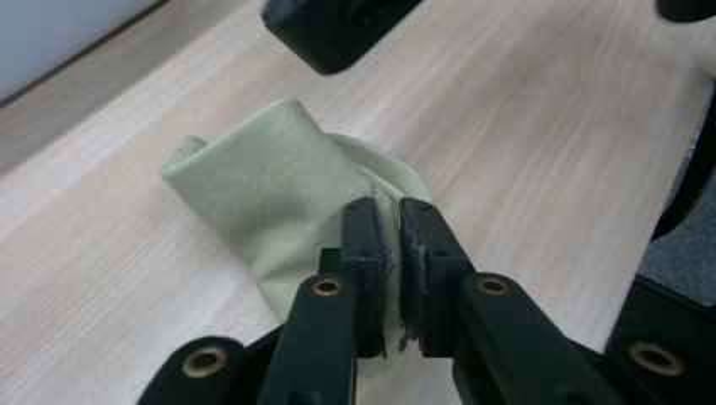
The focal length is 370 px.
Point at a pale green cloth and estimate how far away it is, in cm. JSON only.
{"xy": [267, 181], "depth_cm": 9.1}
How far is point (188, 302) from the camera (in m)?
0.126
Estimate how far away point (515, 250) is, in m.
0.136
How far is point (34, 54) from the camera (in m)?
0.153
